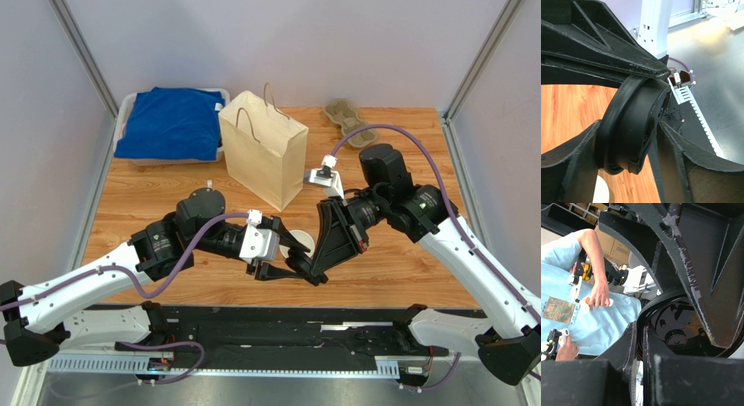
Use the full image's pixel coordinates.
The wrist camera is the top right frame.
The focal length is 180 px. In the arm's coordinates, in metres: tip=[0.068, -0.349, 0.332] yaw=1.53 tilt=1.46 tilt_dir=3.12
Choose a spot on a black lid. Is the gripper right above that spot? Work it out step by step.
Black lid: at (630, 127)
Spot straight below the gripper: (630, 126)
Offset right in the image ≈ 0.009 m
Offset up in the image ≈ -0.018 m
Image right, in the arm's axes = (cos(yaw), sin(yaw)) = (cos(1.53), sin(1.53)) = (0.041, 0.999)
Image up, in the arm's axes = (-sin(yaw), cos(yaw)) = (-0.999, 0.041)
Move = offset right * image right + offset up * image up = 0.009 * (0.041, 0.999) + (-0.018) * (-0.999, 0.041) = (0.018, 0.008) m
Target = tip + move = (0.068, -0.349) + (0.018, 0.008) = (0.086, -0.341) m
Length of the move = sqrt(0.018^2 + 0.008^2) = 0.01970 m
Lined up (within 0.02 m)? 0.01970 < 0.02, so yes
